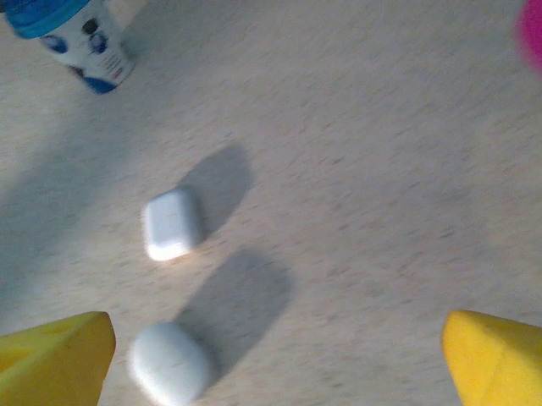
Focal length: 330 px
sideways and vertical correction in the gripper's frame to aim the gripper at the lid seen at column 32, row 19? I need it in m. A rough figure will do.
It's 0.22 metres left and 0.09 metres up in the gripper's frame.
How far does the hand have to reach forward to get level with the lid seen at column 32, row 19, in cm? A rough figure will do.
28 centimetres in the pointing direction.
